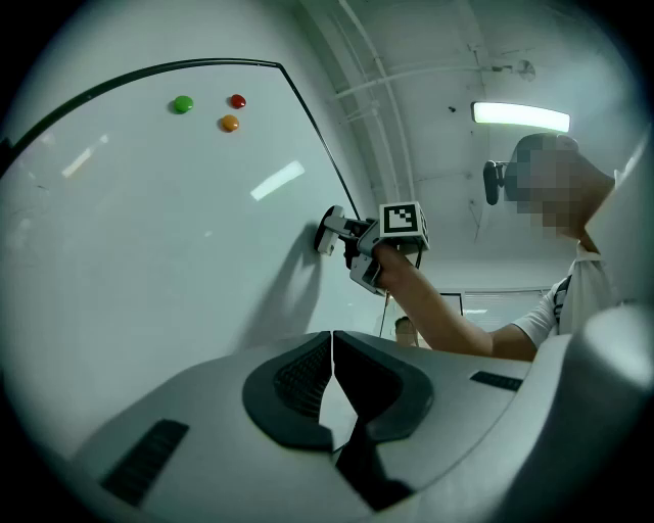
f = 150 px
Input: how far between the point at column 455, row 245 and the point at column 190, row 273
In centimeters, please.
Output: Roughly 307 cm
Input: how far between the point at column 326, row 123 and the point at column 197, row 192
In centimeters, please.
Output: Roughly 144 cm
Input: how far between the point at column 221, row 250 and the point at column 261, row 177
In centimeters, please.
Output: Roughly 15 cm
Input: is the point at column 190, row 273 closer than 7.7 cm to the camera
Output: Nope
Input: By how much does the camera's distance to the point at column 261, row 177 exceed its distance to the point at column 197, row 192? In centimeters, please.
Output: Roughly 8 cm
